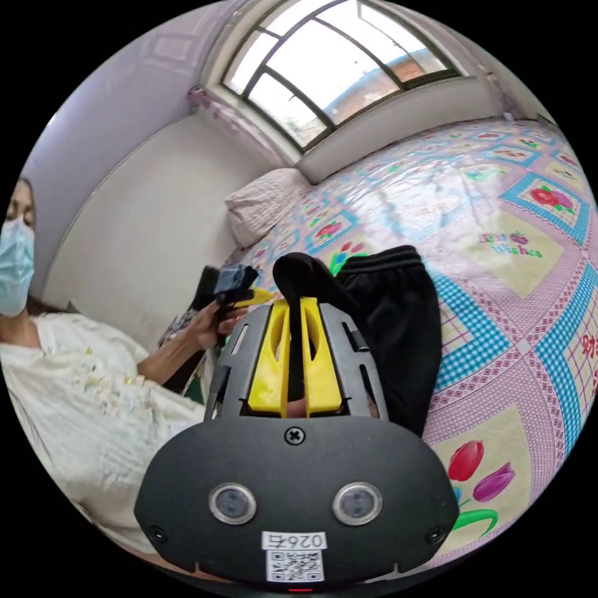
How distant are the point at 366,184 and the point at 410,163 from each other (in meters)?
0.274

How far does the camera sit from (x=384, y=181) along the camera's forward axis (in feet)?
2.258

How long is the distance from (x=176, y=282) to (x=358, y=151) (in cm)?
232.8

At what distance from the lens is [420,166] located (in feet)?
1.779

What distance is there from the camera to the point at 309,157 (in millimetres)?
1574

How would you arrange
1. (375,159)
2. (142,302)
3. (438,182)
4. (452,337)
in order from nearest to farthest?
(452,337)
(438,182)
(375,159)
(142,302)

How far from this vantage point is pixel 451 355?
202mm

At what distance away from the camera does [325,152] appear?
1.445m

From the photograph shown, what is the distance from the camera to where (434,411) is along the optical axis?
0.177m

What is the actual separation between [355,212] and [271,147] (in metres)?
1.861

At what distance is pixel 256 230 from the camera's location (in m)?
1.683

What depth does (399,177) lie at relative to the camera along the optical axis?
613 millimetres

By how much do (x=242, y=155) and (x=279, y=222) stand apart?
1212 millimetres

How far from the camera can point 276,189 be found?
1.671 metres

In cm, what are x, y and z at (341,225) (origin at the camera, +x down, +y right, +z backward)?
(-32.9, 17.1, -69.3)

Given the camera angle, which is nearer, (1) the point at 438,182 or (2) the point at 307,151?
(1) the point at 438,182

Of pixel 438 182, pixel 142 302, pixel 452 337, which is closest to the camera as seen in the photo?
pixel 452 337

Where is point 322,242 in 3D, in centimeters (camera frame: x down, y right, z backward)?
(-25.8, 9.1, -71.0)

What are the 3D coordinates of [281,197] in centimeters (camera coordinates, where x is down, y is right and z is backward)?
(-114.5, -21.7, -170.7)

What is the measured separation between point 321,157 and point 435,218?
1.779 metres

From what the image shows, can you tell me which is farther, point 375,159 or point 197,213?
point 197,213

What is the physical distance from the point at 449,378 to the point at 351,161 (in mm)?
2008

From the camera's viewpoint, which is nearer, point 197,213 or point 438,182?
point 438,182
